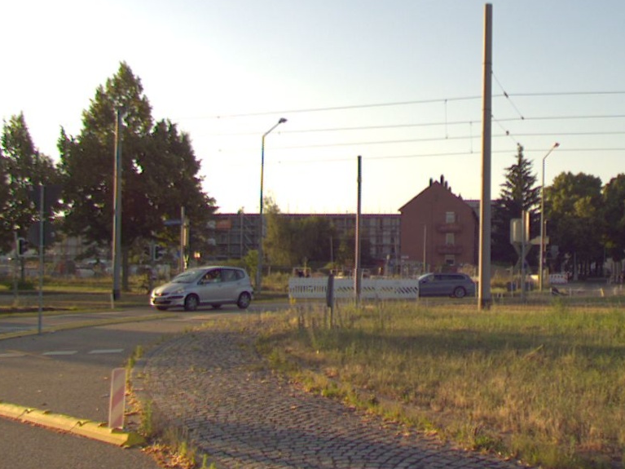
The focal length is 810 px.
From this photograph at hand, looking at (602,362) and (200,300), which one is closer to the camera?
(602,362)

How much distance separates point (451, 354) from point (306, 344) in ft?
8.52

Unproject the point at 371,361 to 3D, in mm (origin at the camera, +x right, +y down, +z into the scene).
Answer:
(727, 1487, 9776)

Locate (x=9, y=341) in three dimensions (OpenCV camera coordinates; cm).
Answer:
(-620, 214, 1753)

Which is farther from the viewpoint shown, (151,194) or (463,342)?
(151,194)

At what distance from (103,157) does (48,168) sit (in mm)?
7246

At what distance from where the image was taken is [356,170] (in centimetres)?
2111

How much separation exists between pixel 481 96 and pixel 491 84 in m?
0.53

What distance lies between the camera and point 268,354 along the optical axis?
12.3 meters

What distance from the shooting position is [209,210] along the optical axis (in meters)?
58.6

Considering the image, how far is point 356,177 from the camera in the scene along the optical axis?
69.8ft

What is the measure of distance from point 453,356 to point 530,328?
343 centimetres

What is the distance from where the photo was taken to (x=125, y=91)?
188ft

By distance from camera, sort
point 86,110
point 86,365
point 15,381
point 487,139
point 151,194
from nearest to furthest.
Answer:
point 15,381 < point 86,365 < point 487,139 < point 151,194 < point 86,110

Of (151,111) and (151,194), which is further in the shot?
(151,111)

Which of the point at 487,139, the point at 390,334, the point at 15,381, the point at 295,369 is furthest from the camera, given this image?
the point at 487,139

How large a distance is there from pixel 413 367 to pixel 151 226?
47128mm

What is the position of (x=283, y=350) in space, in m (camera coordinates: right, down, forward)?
(-0.38, 1.62, 11.76)

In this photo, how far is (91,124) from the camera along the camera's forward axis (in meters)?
57.0

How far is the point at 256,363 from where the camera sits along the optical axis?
1112 centimetres

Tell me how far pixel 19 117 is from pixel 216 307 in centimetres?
4042

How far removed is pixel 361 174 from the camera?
21220 millimetres

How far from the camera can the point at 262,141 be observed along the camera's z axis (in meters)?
50.3
